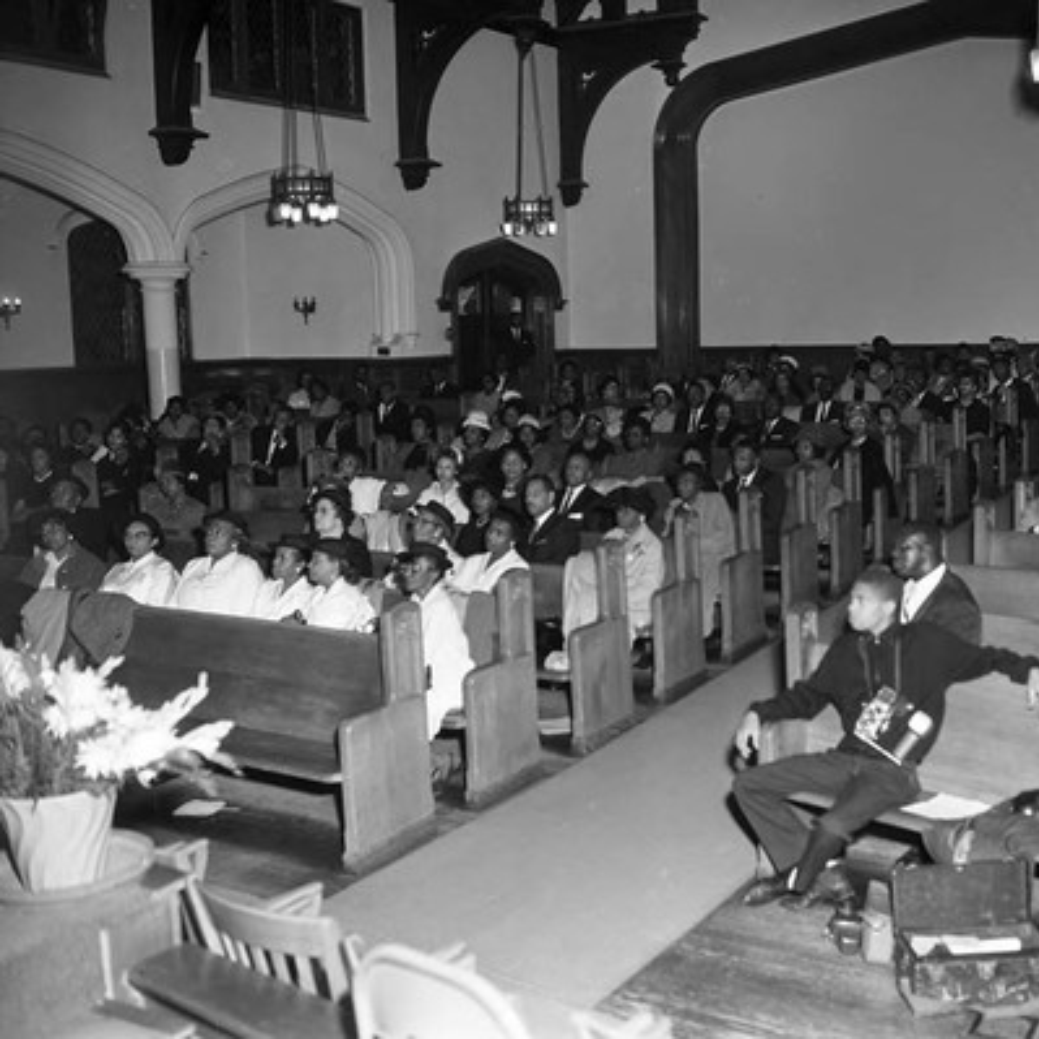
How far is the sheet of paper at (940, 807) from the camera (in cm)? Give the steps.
Edge pixels: (900, 808), (988, 808)
True span ≈ 28.8 cm
Span in the image = 988 − 900 = 88 px
Focal length ≈ 1450 px
Depth = focal length × true span ÷ span in the image = 1450 × 28.8 ÷ 88 = 474.5 cm
